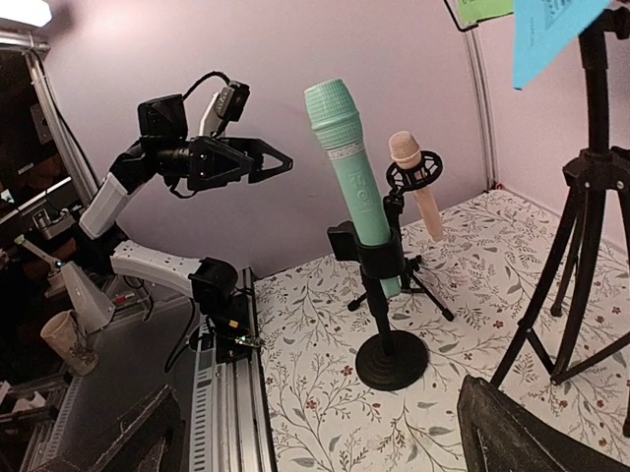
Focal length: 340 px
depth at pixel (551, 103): 56.0 centimeters
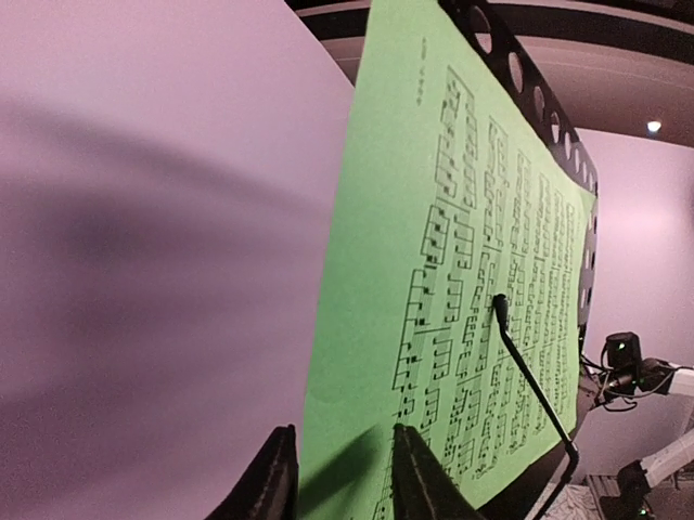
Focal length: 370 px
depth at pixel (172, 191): 38.2 centimeters
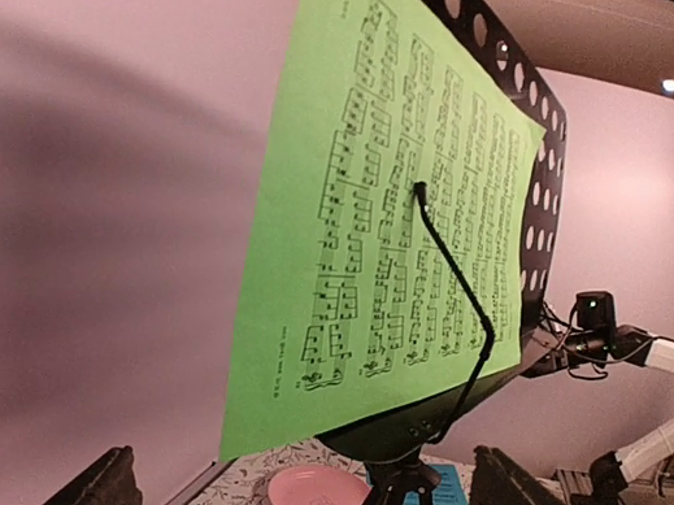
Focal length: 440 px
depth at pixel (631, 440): 86.6 centimeters
